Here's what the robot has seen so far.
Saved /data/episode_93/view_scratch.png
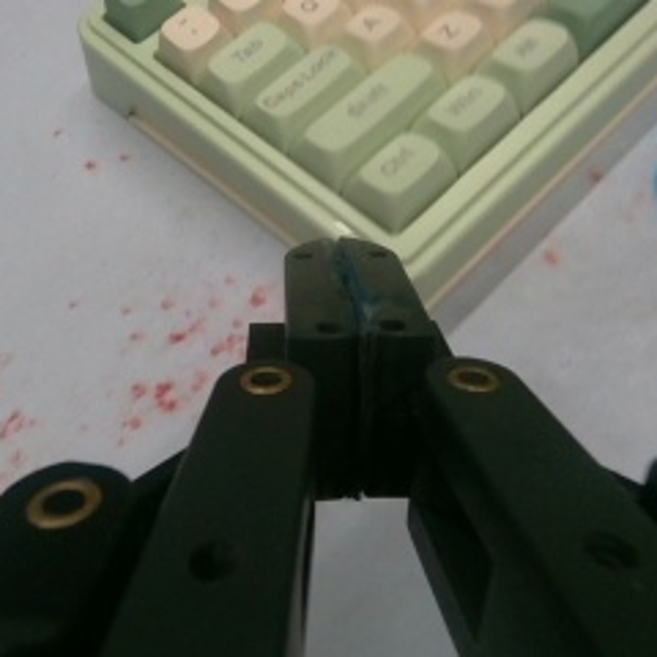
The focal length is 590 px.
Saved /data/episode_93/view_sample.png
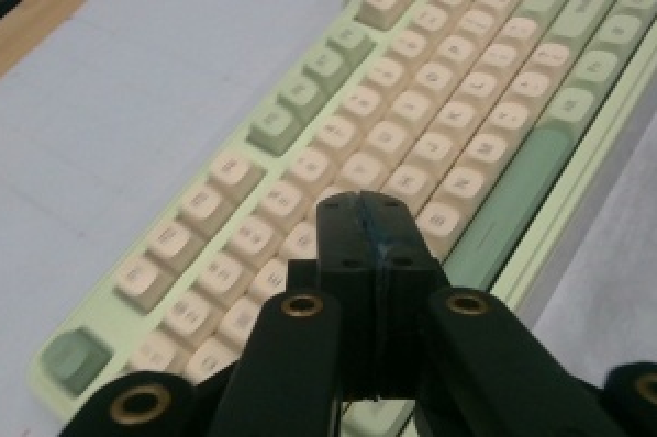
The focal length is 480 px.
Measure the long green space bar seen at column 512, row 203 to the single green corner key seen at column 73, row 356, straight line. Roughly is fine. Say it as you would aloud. Seventeen centimetres
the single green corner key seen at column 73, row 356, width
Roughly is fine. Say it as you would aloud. Two centimetres
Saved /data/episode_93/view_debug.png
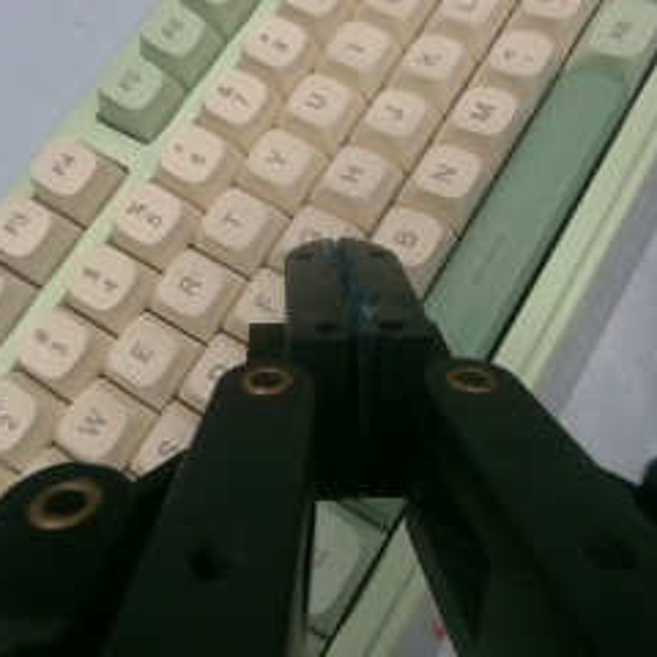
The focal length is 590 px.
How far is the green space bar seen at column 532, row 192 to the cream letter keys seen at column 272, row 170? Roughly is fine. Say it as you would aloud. Six centimetres
